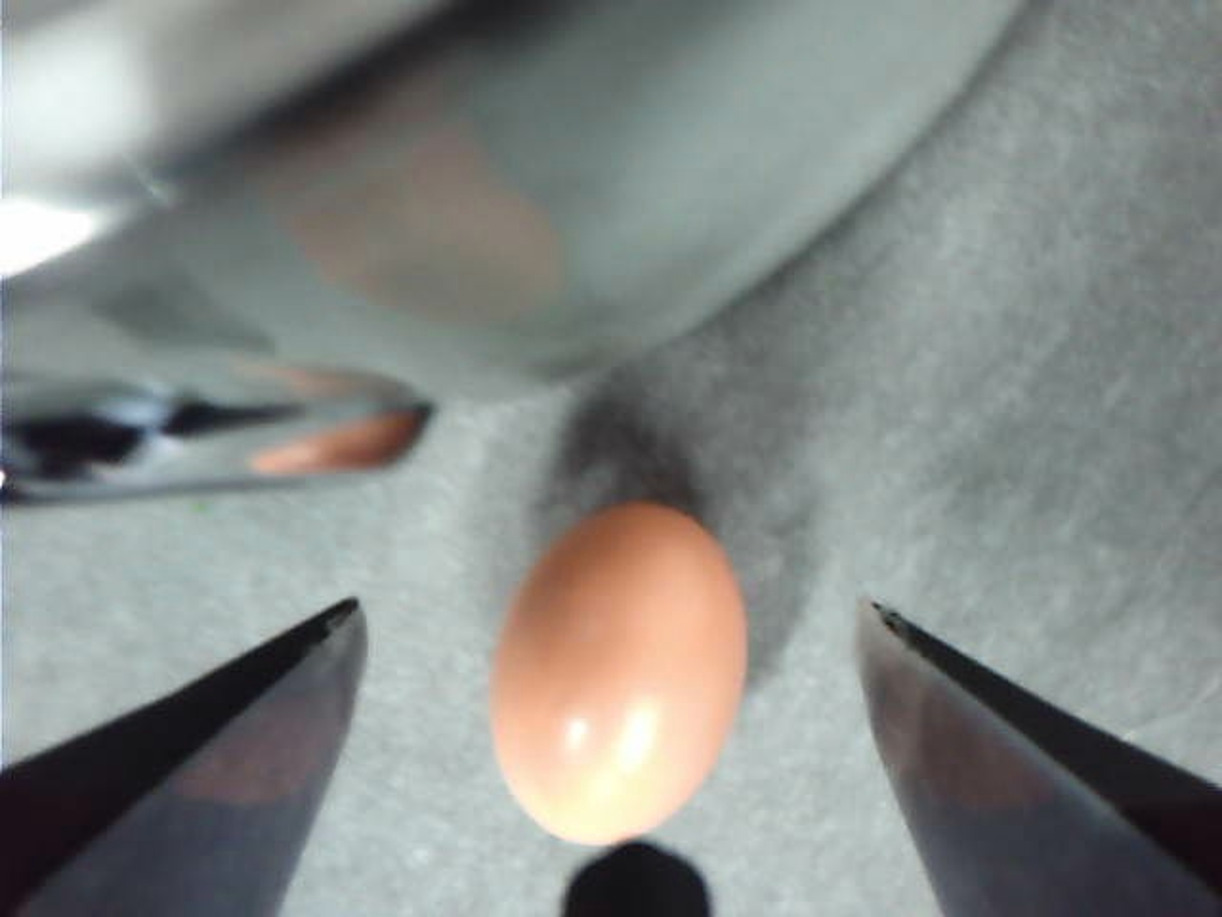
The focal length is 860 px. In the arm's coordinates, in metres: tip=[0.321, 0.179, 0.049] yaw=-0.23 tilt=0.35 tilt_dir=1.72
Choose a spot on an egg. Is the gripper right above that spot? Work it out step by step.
Egg: at (621, 669)
Where the gripper would land: (626, 620)
Error right in the picture ≈ 0.000 m
Error up in the picture ≈ -0.008 m
Picture right, in the arm's axes = (cos(yaw), sin(yaw)) = (cos(-0.23), sin(-0.23)) = (0.974, -0.228)
Picture up, in the arm's axes = (-sin(yaw), cos(yaw)) = (0.228, 0.974)
Move = error right × picture right + error up × picture up = 0.000 × (0.974, -0.228) + (-0.008) × (0.228, 0.974) = (-0.002, -0.008) m
Goal = tip + move = (0.321, 0.179) + (-0.002, -0.008) = (0.319, 0.171) m
Distance to move = √((-0.002)² + (-0.008)²) = 0.008 m
Lined up (within 0.02 m)? 0.008 < 0.02, so yes
